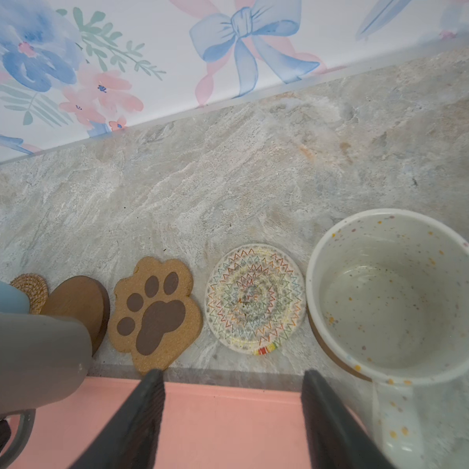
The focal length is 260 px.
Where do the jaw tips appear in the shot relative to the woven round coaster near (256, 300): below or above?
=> In the shot, the jaw tips are below the woven round coaster near (256, 300).
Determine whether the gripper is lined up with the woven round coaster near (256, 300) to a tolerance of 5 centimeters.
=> no
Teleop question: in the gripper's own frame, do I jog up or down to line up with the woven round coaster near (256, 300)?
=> In the gripper frame, the vertical direction toward the woven round coaster near (256, 300) is down.
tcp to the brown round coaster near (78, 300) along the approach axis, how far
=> 20.5 centimeters or so.
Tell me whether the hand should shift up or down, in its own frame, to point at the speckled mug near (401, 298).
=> In gripper coordinates, the vertical direction toward the speckled mug near (401, 298) is down.
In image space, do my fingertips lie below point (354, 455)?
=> No.
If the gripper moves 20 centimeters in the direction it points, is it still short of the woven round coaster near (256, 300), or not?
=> no
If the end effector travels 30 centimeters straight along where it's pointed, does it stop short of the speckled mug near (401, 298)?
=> no
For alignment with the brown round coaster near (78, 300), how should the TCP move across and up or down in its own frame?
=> It's 19.1 centimeters left and 13.4 centimeters down in the gripper's frame.
